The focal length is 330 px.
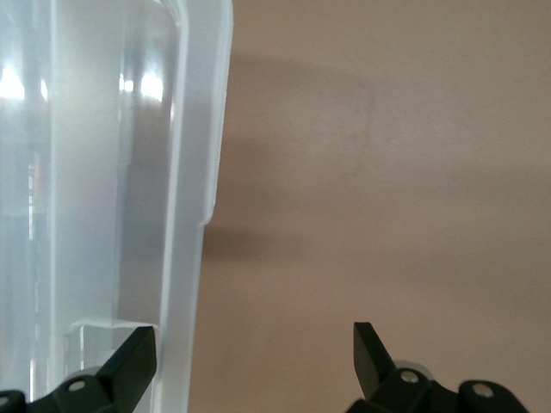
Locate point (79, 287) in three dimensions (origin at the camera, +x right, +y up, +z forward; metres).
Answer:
(-0.139, -0.056, 0.232)

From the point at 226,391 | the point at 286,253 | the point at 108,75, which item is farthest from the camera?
the point at 226,391

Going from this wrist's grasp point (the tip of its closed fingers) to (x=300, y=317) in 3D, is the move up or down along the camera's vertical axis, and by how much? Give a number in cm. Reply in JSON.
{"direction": "down", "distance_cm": 5.2}

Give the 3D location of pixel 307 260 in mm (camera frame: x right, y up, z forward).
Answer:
(30, -52, 328)

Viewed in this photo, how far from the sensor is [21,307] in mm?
250

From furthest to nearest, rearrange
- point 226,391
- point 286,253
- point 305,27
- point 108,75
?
point 226,391
point 286,253
point 305,27
point 108,75

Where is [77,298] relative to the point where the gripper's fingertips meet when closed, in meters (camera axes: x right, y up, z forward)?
(-0.131, -0.005, 0.070)

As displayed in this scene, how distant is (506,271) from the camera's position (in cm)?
33.9

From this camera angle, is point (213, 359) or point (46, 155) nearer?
point (46, 155)

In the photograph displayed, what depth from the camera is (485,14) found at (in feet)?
0.947

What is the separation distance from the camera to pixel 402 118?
0.304 metres

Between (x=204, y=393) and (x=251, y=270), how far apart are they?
149 millimetres

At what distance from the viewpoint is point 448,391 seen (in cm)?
10.4

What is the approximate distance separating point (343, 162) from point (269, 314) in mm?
168

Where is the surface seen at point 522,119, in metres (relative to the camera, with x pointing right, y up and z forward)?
(0.228, 0.083, 0.308)

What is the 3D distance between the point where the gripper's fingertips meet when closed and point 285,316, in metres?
0.183

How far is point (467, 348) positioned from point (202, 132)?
36.6cm

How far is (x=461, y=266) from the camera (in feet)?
1.100

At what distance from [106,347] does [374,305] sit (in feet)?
0.802

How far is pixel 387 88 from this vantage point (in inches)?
11.73

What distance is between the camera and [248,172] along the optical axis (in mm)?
308

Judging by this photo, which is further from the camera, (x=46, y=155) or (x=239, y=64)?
(x=239, y=64)

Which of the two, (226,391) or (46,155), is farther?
(226,391)

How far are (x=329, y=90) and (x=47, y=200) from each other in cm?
24.0

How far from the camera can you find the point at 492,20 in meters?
0.290

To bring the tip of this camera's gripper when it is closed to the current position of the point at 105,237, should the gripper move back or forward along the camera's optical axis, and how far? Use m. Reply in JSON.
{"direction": "forward", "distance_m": 0.062}

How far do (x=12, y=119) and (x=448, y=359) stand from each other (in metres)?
0.452
